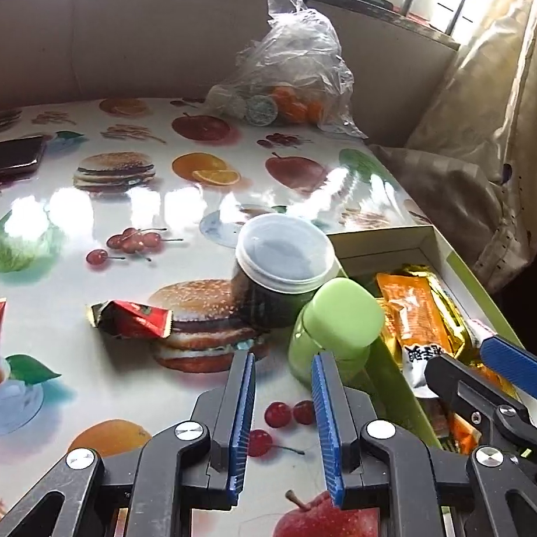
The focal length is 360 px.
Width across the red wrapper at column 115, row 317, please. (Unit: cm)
2.5 centimeters or so.

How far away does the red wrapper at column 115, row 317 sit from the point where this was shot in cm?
It's about 22.5 centimeters away.

